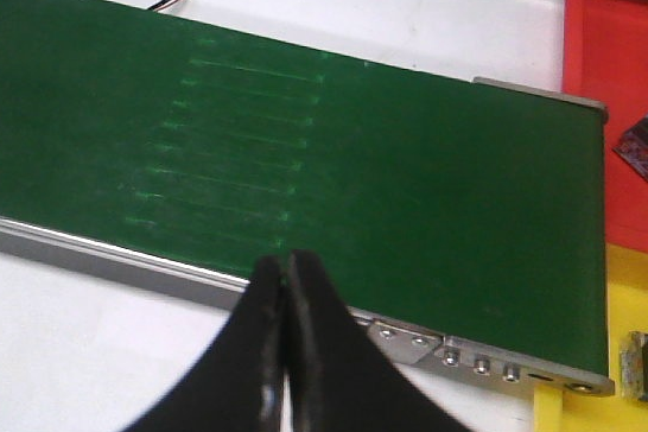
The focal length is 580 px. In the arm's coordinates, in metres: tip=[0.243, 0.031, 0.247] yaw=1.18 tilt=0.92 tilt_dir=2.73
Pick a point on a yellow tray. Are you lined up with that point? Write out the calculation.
Yellow tray: pixel (565, 415)
Spot straight below the gripper: (288, 415)
Gap right in the picture ≈ 0.154 m
Gap up in the picture ≈ 0.007 m
Picture right, in the arm's axes = (cos(yaw), sin(yaw)) = (cos(1.18), sin(1.18)) = (0.381, 0.925)
Picture up, in the arm's axes = (-sin(yaw), cos(yaw)) = (-0.925, 0.381)
Move = gap right * picture right + gap up * picture up = 0.154 * (0.381, 0.925) + 0.007 * (-0.925, 0.381) = (0.052, 0.145) m
Target = tip + move = (0.243, 0.031) + (0.052, 0.145) = (0.295, 0.176) m
Distance to move = sqrt(0.052^2 + 0.145^2) = 0.154 m
Lined up (within 0.02 m)? 0.154 >= 0.02, so no
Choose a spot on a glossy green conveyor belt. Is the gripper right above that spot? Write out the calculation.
Glossy green conveyor belt: pixel (188, 141)
Spot straight below the gripper: (288, 415)
Gap right in the picture ≈ -0.052 m
Gap up in the picture ≈ 0.135 m
Picture right, in the arm's axes = (cos(yaw), sin(yaw)) = (cos(1.18), sin(1.18)) = (0.381, 0.925)
Picture up, in the arm's axes = (-sin(yaw), cos(yaw)) = (-0.925, 0.381)
Move = gap right * picture right + gap up * picture up = -0.052 * (0.381, 0.925) + 0.135 * (-0.925, 0.381) = (-0.145, 0.003) m
Target = tip + move = (0.243, 0.031) + (-0.145, 0.003) = (0.098, 0.034) m
Distance to move = sqrt((-0.145)^2 + 0.003^2) = 0.145 m
Lined up (within 0.02 m)? 0.145 >= 0.02, so no
